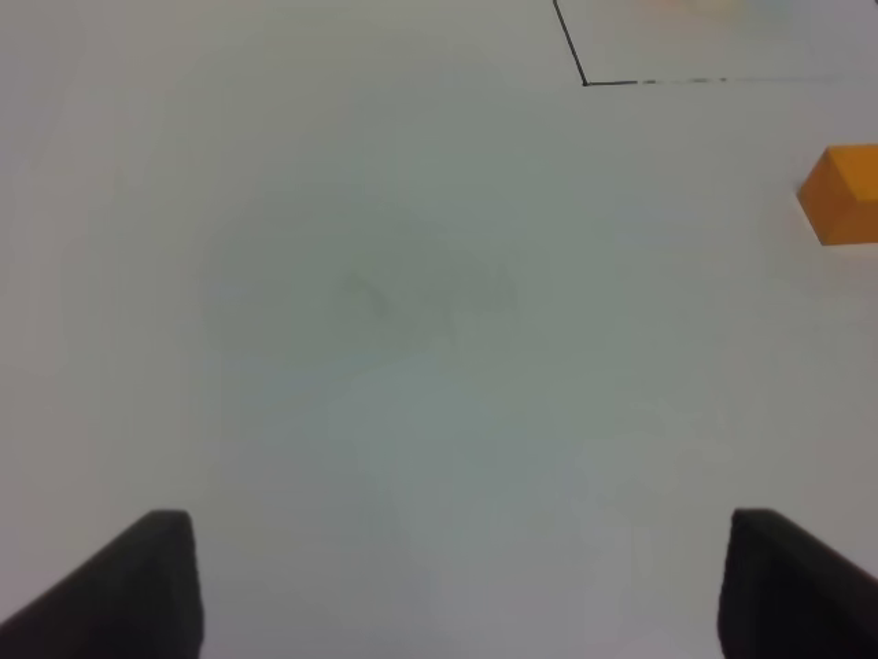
Compute the lateral displacement of the orange block from the center of the fingertips. Reply in plain English.

Close to 20 cm to the right.

Approach-axis distance from fingertips to the orange block, please. Reply in plain English.

32 cm along the approach axis.

